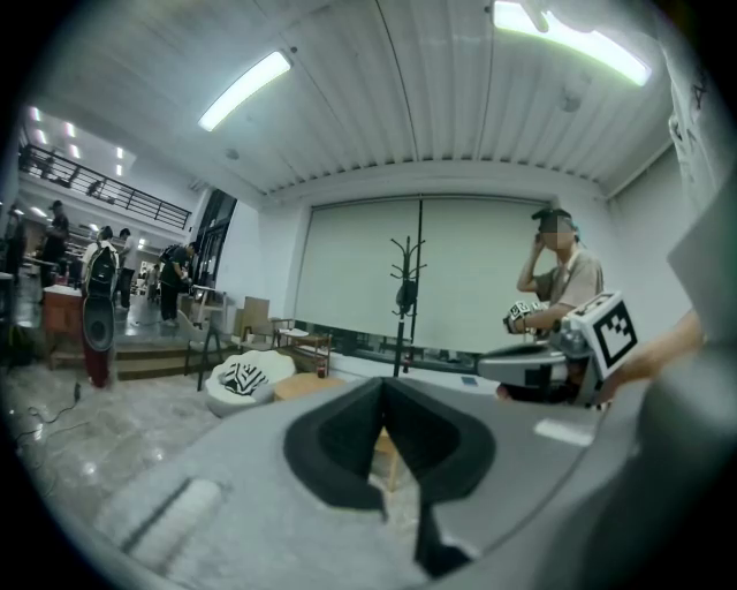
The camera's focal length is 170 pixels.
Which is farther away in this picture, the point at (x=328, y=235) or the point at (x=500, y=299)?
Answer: The point at (x=328, y=235)
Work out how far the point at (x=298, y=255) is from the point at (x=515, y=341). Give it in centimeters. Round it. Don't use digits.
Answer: Three hundred eight centimetres
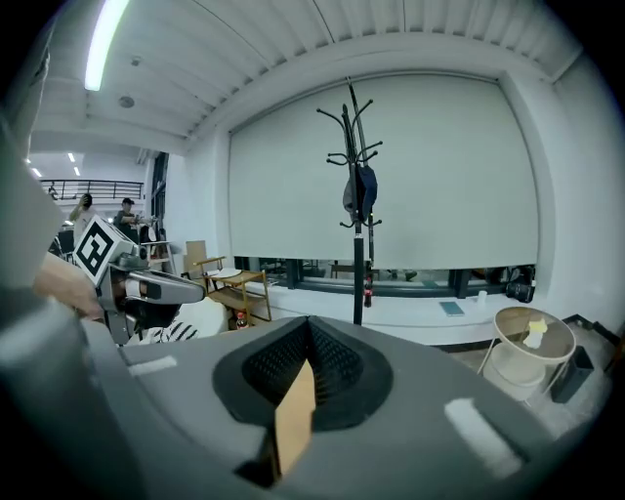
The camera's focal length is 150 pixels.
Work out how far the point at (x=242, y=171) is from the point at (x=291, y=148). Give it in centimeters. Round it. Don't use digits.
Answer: Seventy-five centimetres
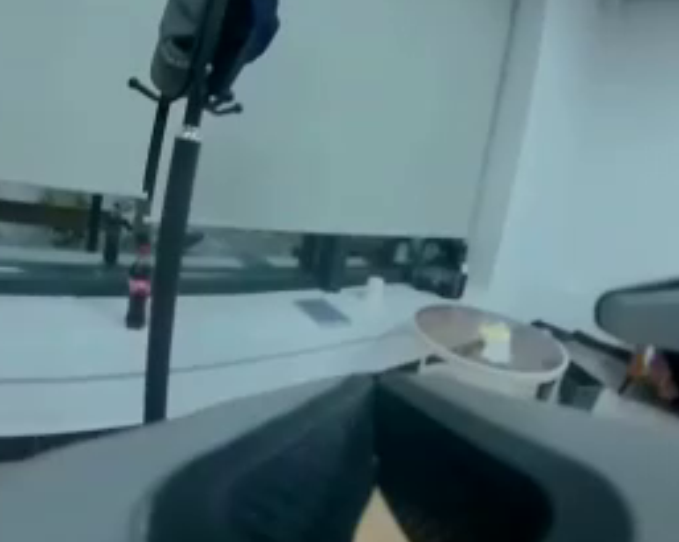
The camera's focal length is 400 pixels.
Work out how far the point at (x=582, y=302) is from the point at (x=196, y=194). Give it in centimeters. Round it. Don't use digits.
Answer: Two hundred eighty centimetres
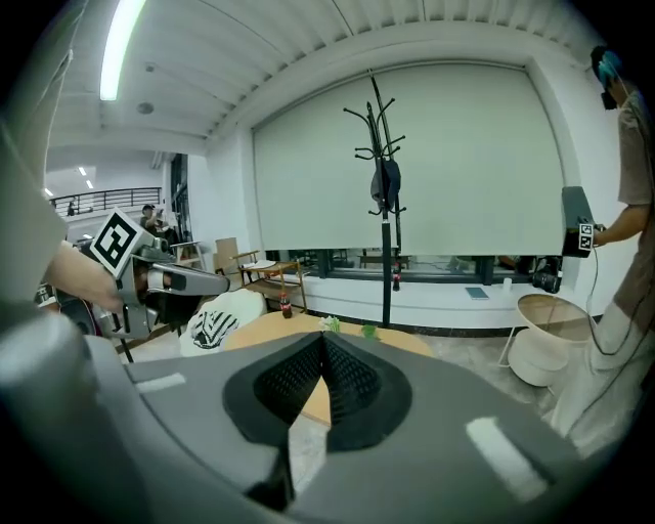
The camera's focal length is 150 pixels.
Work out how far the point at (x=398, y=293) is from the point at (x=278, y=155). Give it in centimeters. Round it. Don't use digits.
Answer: Two hundred three centimetres
